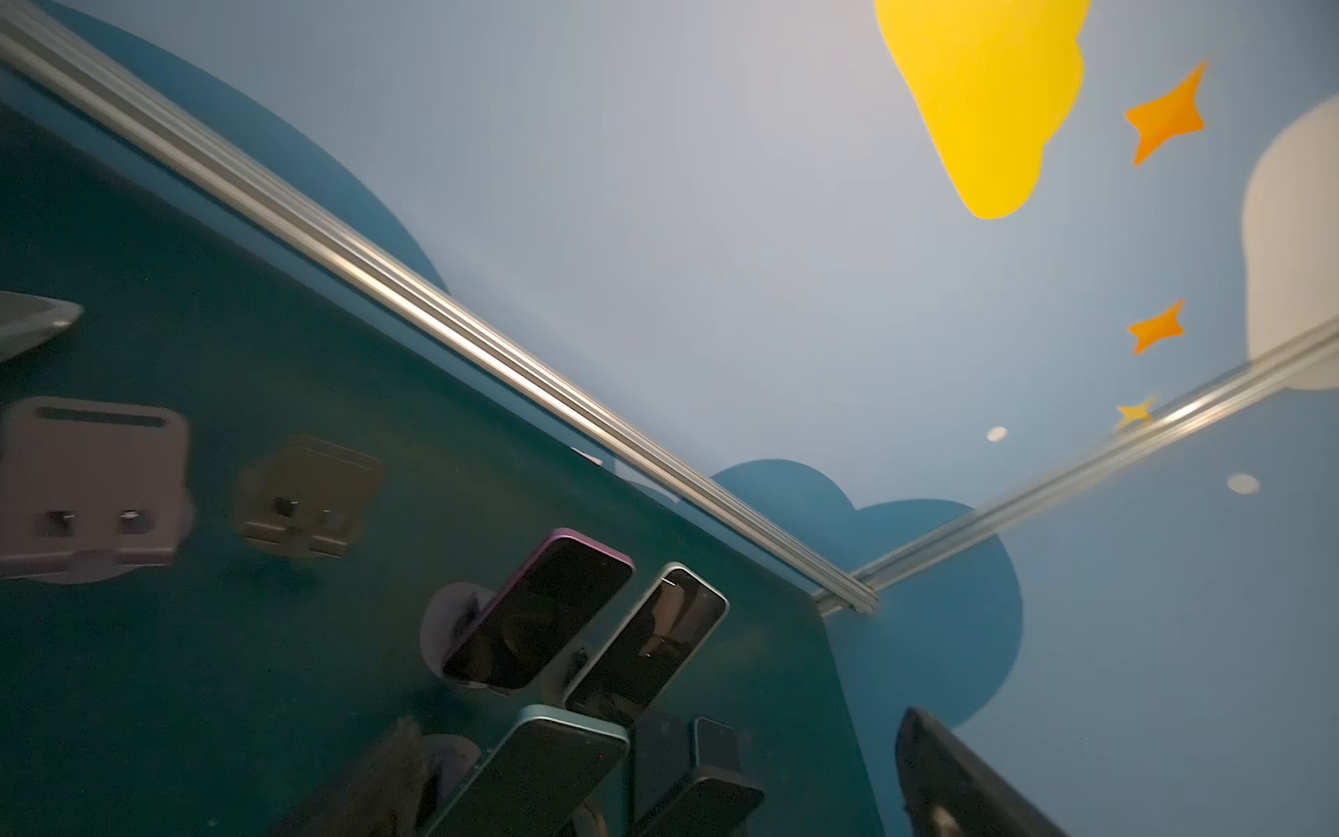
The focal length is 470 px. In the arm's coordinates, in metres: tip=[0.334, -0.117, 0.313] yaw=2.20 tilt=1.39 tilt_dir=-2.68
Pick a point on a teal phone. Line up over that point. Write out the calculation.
Teal phone: at (518, 797)
Going straight down, the gripper lands: below the image
Offset right in the image ≈ 0.064 m
Offset up in the image ≈ 0.037 m
Image right, in the arm's axes = (cos(yaw), sin(yaw)) = (cos(2.20), sin(2.20)) = (-0.589, 0.808)
Image up, in the arm's axes = (-sin(yaw), cos(yaw)) = (-0.808, -0.589)
Move = offset right × image right + offset up × image up = 0.064 × (-0.589, 0.808) + 0.037 × (-0.808, -0.589) = (-0.068, 0.030) m
Goal = tip + move = (0.334, -0.117) + (-0.068, 0.030) = (0.266, -0.087) m
Length of the move = √((-0.068)² + 0.030²) = 0.074 m
Lined up before the move (within 0.02 m)? 0.074 ≥ 0.02, so no
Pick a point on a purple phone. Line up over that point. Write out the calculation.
Purple phone: at (574, 573)
Going straight down, the gripper lands: below the image
Offset right in the image ≈ 0.066 m
Offset up in the image ≈ 0.152 m
Image right, in the arm's axes = (cos(yaw), sin(yaw)) = (cos(2.20), sin(2.20)) = (-0.589, 0.808)
Image up, in the arm's axes = (-sin(yaw), cos(yaw)) = (-0.808, -0.589)
Move = offset right × image right + offset up × image up = 0.066 × (-0.589, 0.808) + 0.152 × (-0.808, -0.589) = (-0.162, -0.036) m
Goal = tip + move = (0.334, -0.117) + (-0.162, -0.036) = (0.172, -0.153) m
Length of the move = √((-0.162)² + (-0.036)²) = 0.166 m
Lined up before the move (within 0.02 m)? 0.166 ≥ 0.02, so no
